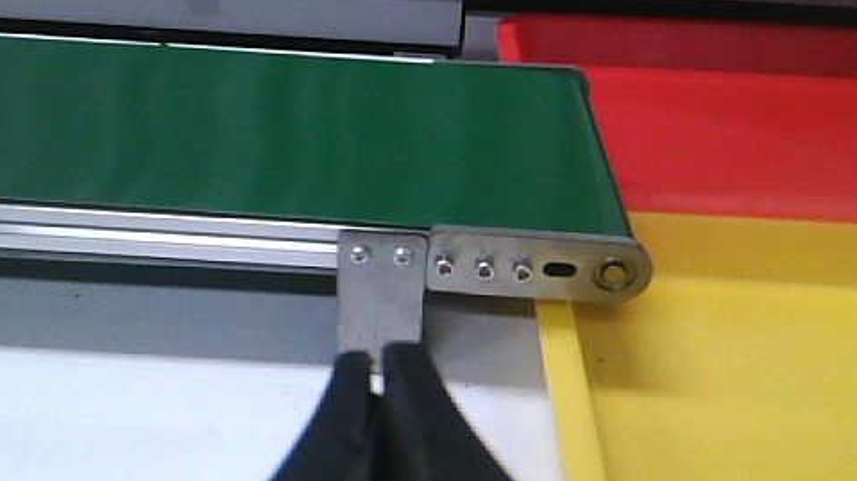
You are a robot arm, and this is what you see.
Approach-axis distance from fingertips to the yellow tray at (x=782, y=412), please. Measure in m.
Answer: Estimated 0.190 metres.
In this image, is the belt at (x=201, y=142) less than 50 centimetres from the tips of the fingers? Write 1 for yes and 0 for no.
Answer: 1
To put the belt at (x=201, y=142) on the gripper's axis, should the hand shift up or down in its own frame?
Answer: In the end effector's frame, pointing straight at the belt at (x=201, y=142) requires the gripper to move down.
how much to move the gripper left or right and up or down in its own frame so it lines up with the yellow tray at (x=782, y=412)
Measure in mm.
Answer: Move the gripper 152 millimetres right and 133 millimetres down.
